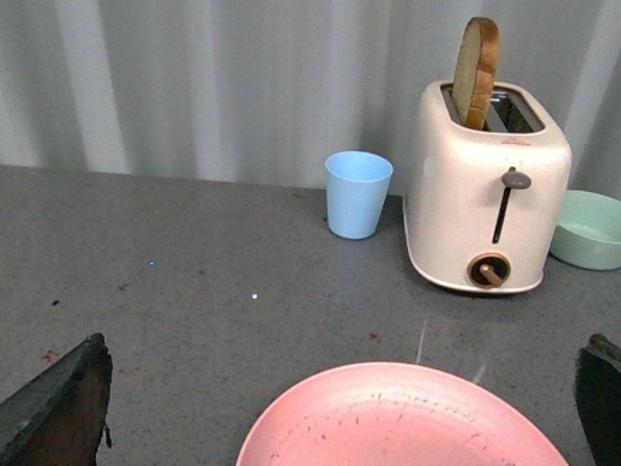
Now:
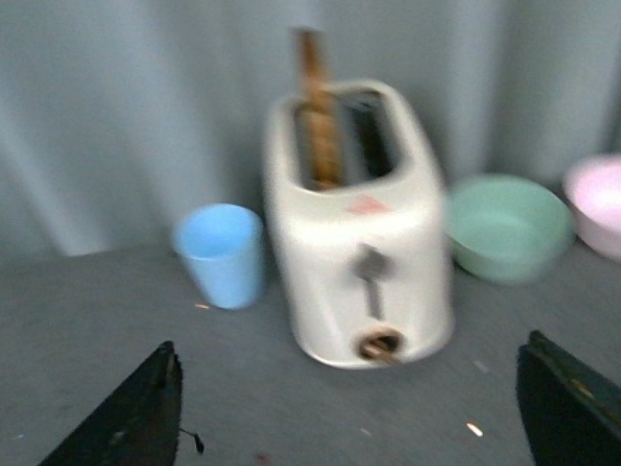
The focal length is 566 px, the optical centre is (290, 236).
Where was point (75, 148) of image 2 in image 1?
[251, 81]
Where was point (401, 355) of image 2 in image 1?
[502, 287]
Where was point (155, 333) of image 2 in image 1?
[283, 242]
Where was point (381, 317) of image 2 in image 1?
[499, 244]
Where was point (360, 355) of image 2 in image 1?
[471, 276]
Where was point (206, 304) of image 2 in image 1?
[328, 231]
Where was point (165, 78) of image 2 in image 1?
[349, 37]
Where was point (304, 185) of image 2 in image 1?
[458, 127]
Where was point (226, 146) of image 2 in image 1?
[370, 112]
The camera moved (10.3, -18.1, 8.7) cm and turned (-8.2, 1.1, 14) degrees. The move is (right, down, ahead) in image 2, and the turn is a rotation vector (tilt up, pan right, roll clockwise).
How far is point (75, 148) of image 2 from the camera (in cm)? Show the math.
Match in image 1: (251, 81)
Lens distortion: small
Corrected for the turn = (251, 81) rotated by (8.2, -1.1, -14) degrees = (189, 7)
Disparity in y = 7 - 148 = -141 px
Pixels from centre = 7 - 236 = -229 px
Depth = (focal length * move down - pixels from centre * move ahead) / disparity = (566 * (-18.1) - (-229) * 8.7) / (-141) = (-10244.6 - (-1992.3)) / (-141) = -8252.3 / (-141) = 58.5 cm
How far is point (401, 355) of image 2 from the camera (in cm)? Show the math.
Match in image 1: (502, 287)
Lens distortion: small
Corrected for the turn = (502, 287) rotated by (8.2, -1.1, -14) degrees = (487, 155)
Disparity in y = 155 - 355 = -200 px
Pixels from centre = 155 - 236 = -81 px
Depth = (focal length * move down - pixels from centre * move ahead) / disparity = (566 * (-18.1) - (-81) * 8.7) / (-200) = (-10244.6 - (-704.7)) / (-200) = -9539.9 / (-200) = 47.7 cm
